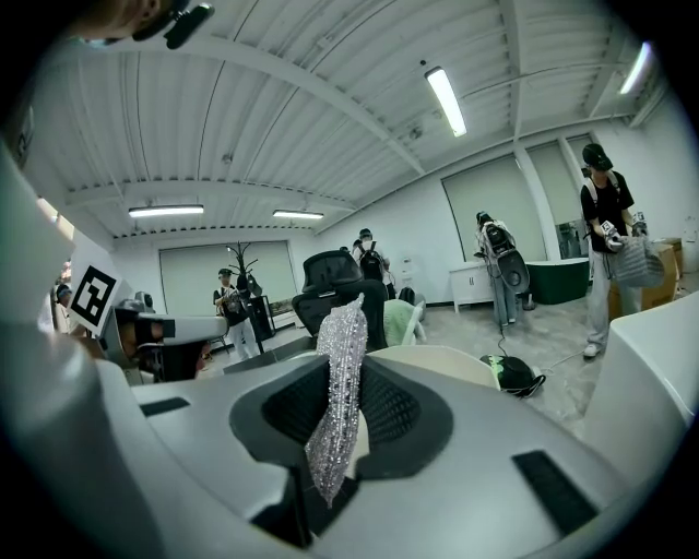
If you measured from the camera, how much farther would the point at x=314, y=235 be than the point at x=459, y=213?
244 cm
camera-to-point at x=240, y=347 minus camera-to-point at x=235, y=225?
-156 cm
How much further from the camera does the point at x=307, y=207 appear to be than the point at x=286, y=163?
145 cm
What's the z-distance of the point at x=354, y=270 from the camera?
83 cm
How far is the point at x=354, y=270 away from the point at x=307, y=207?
325 cm
